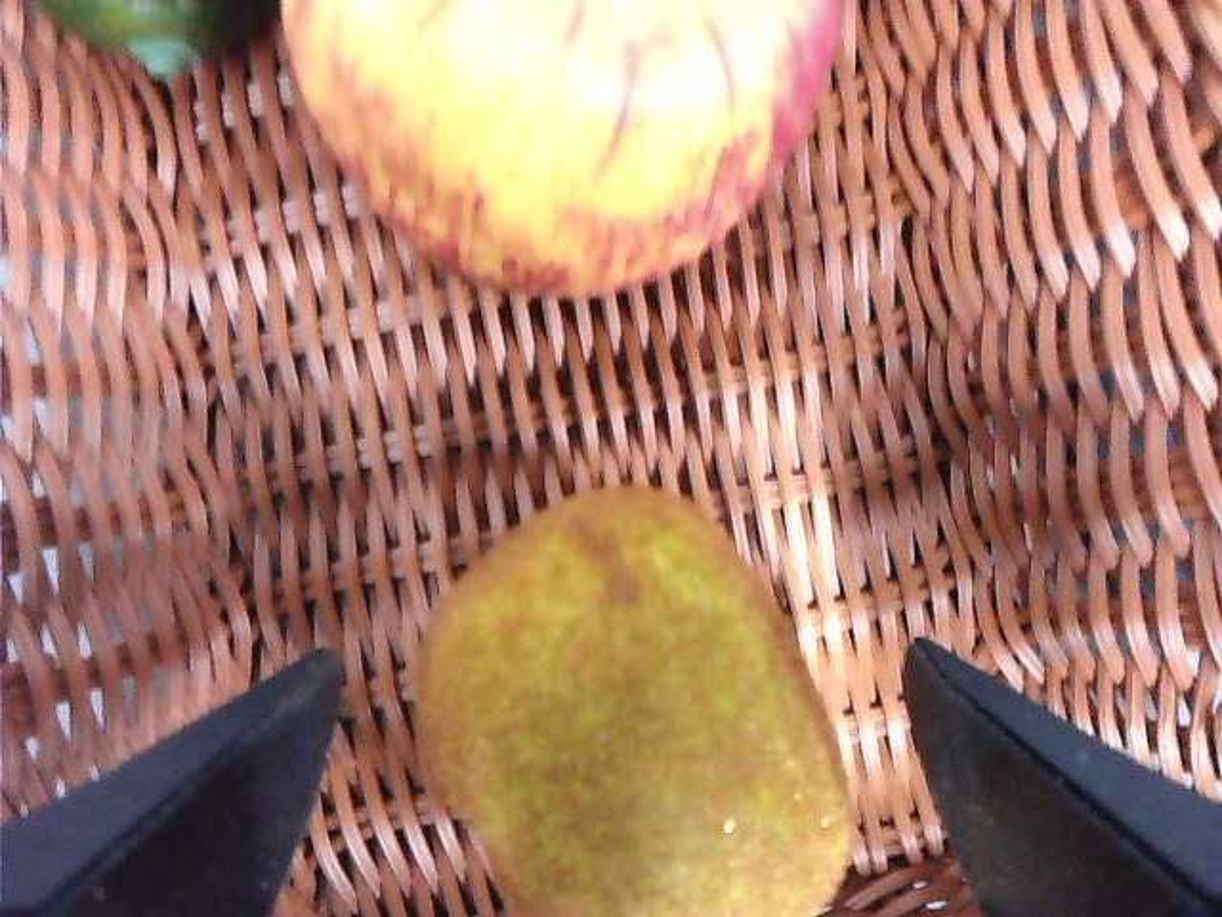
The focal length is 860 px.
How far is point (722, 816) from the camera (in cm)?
11.0
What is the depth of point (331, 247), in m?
0.157
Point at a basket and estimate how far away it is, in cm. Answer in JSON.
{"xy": [993, 383], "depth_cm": 14.7}
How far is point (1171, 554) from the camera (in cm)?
12.5
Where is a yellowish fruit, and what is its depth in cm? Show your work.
Pixel: (631, 709)
Opposite edges: (417, 701), (821, 701)
Size in pixels = 821 - 417 = 404 px
Real size ≈ 5.6 cm
Depth = focal length · real size / size in pixels = 860 · 5.6 / 404 = 11.9 cm
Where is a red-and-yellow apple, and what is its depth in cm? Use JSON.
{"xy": [564, 115], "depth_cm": 9.4}
